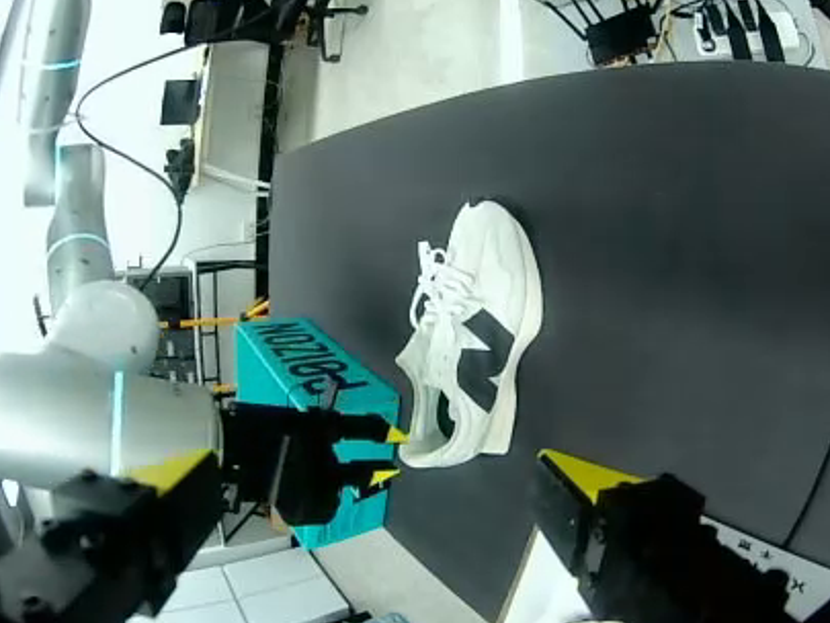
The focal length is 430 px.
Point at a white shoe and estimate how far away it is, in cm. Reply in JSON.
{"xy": [474, 341], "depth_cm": 41.2}
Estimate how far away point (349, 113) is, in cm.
226.3
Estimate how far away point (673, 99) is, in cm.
26.7
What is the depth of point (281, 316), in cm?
109.8
